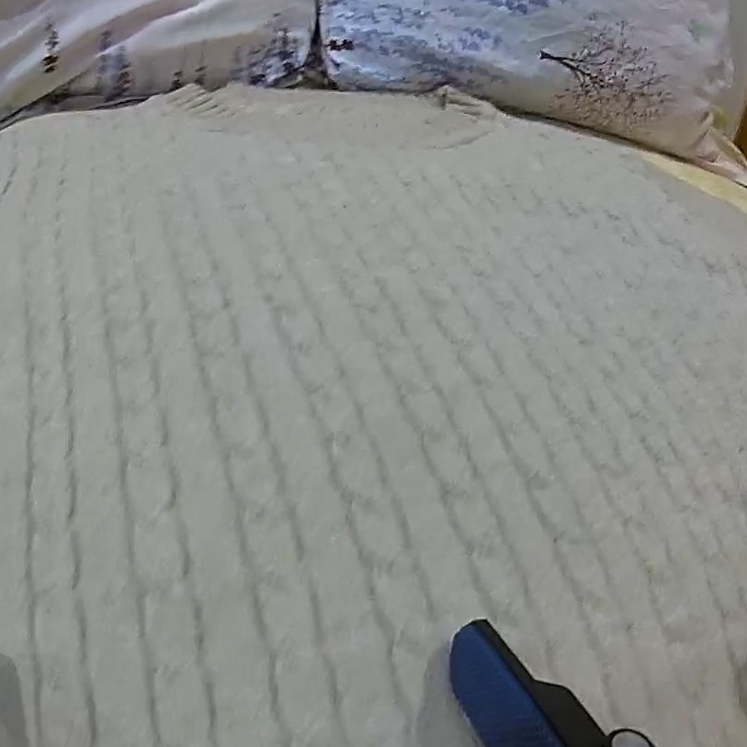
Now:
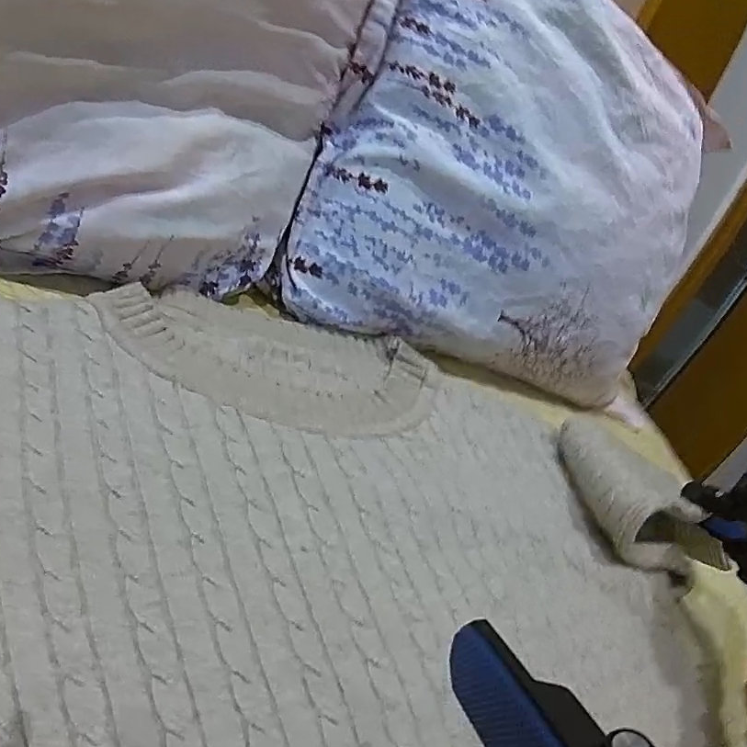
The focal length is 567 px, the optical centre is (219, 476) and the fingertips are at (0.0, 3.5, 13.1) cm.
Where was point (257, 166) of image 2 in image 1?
out of view
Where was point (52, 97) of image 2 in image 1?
out of view
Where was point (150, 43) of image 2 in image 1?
out of view
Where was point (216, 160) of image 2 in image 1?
out of view
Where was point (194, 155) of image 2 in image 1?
out of view
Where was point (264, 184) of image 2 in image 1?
out of view
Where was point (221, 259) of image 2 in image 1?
[260, 53]
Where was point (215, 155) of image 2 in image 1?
out of view
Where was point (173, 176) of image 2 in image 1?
out of view
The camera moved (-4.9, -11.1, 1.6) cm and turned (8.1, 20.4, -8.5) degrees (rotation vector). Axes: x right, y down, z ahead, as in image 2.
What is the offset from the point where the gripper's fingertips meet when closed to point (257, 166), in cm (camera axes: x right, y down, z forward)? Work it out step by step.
Same point in image 1: out of view, so can't triangulate
Depth ≈ 28.8 cm
Right of the camera ≈ 2.2 cm
Down from the camera ≈ -17.6 cm
From the fingertips = (right, down, depth) - fingertips = (2.2, -17.6, 28.8) - (0.0, 3.5, 13.1) = (2.2, -21.1, 15.7) cm
Between the fingers? no
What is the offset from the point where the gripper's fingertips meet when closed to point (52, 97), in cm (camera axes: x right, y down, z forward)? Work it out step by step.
Same point in image 1: out of view, so can't triangulate
Depth ≈ 22.3 cm
Right of the camera ≈ -8.2 cm
Down from the camera ≈ -18.5 cm
From the fingertips = (right, down, depth) - fingertips = (-8.2, -18.5, 22.3) - (0.0, 3.5, 13.1) = (-8.2, -22.0, 9.2) cm
Between the fingers? no
